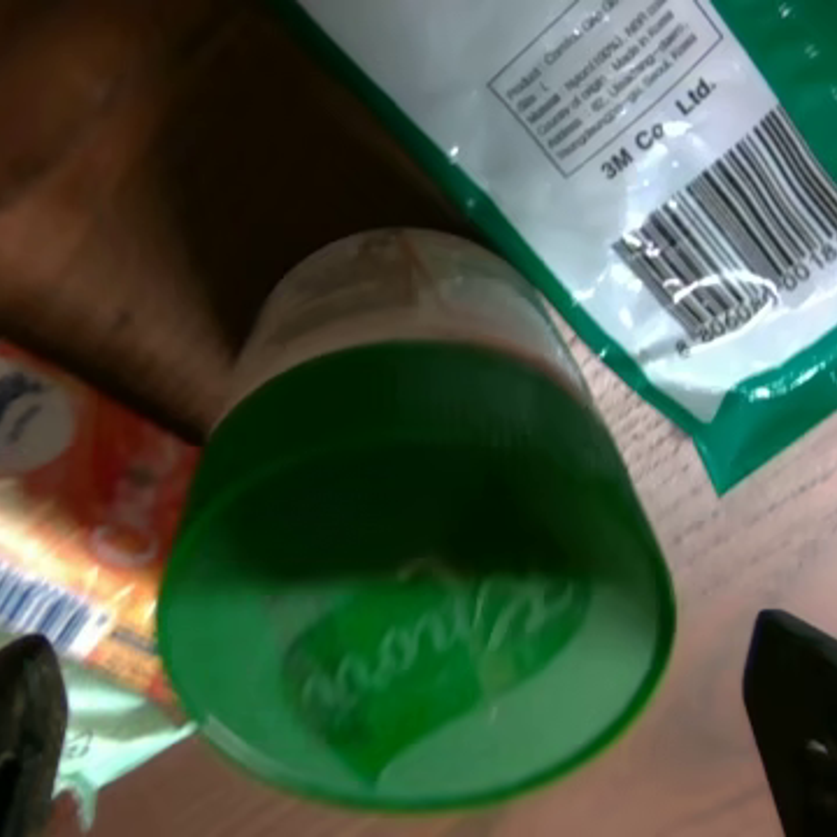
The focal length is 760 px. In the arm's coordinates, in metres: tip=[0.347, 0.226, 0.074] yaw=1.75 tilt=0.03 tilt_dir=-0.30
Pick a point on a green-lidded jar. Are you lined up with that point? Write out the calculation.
Green-lidded jar: at (419, 603)
Spot straight below the gripper: (386, 677)
Offset right in the picture ≈ 0.004 m
Offset up in the picture ≈ 0.012 m
Picture right, in the arm's axes = (cos(yaw), sin(yaw)) = (cos(1.75), sin(1.75)) = (-0.178, 0.984)
Picture up, in the arm's axes = (-sin(yaw), cos(yaw)) = (-0.984, -0.178)
Move = offset right * picture right + offset up * picture up = 0.004 * (-0.178, 0.984) + 0.012 * (-0.984, -0.178) = (-0.013, 0.002) m
New position = tip + move = (0.347, 0.226) + (-0.013, 0.002) = (0.334, 0.228) m
Distance to move = sqrt((-0.013)^2 + 0.002^2) = 0.013 m
Lined up (within 0.02 m)? 0.013 < 0.02, so yes
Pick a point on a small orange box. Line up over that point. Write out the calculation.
Small orange box: at (15, 508)
Spot straight below the gripper: (386, 677)
Offset right in the picture ≈ -0.064 m
Offset up in the picture ≈ 0.002 m
Picture right, in the arm's axes = (cos(yaw), sin(yaw)) = (cos(1.75), sin(1.75)) = (-0.178, 0.984)
Picture up, in the arm's axes = (-sin(yaw), cos(yaw)) = (-0.984, -0.178)
Move = offset right * picture right + offset up * picture up = -0.064 * (-0.178, 0.984) + 0.002 * (-0.984, -0.178) = (0.009, -0.063) m
New position = tip + move = (0.347, 0.226) + (0.009, -0.063) = (0.356, 0.163) m
Distance to move = sqrt(0.009^2 + (-0.063)^2) = 0.064 m
Lined up already (within 0.02 m)? 0.064 >= 0.02, so no
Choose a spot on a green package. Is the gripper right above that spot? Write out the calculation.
Green package: at (763, 189)
Spot straight below the gripper: (386, 677)
Offset right in the picture ≈ 0.068 m
Offset up in the picture ≈ 0.049 m
Picture right, in the arm's axes = (cos(yaw), sin(yaw)) = (cos(1.75), sin(1.75)) = (-0.178, 0.984)
Picture up, in the arm's axes = (-sin(yaw), cos(yaw)) = (-0.984, -0.178)
Move = offset right * picture right + offset up * picture up = 0.068 * (-0.178, 0.984) + 0.049 * (-0.984, -0.178) = (-0.060, 0.058) m
New position = tip + move = (0.347, 0.226) + (-0.060, 0.058) = (0.287, 0.284) m
Distance to move = sqrt((-0.060)^2 + 0.058^2) = 0.083 m
Lined up (within 0.02 m)? 0.083 >= 0.02, so no
